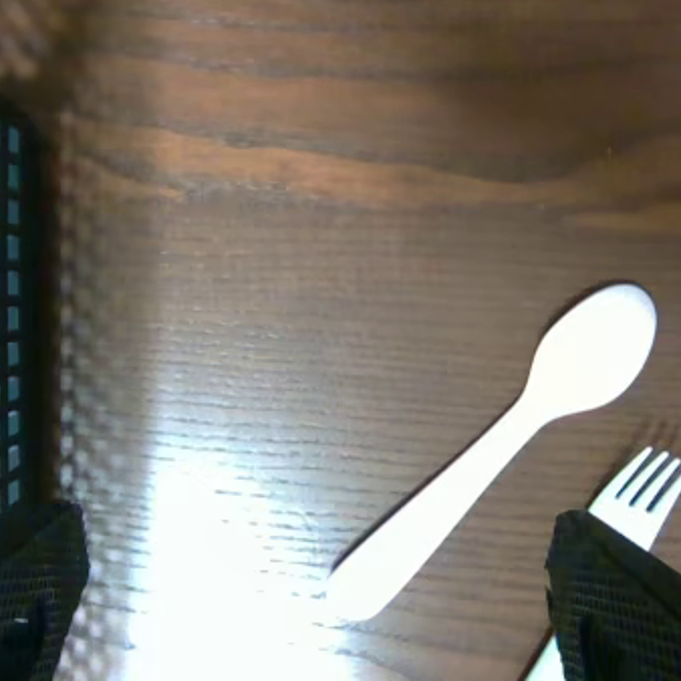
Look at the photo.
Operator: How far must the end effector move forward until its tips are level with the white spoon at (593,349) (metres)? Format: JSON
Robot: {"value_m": 0.135}
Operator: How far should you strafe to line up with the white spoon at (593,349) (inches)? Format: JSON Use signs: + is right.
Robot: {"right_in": 3.9}
